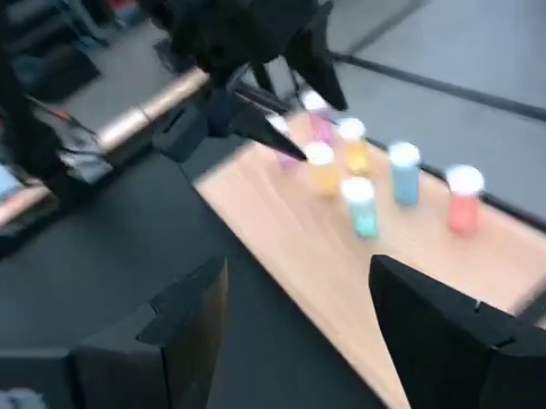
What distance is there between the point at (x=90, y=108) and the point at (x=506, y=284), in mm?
around 3366 mm
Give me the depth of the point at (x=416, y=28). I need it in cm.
around 232.5 cm
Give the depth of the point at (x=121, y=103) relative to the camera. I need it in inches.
around 114.5 in
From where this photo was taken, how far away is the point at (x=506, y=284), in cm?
around 30.4 cm
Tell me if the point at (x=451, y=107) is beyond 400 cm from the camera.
no
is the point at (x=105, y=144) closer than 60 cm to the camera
no
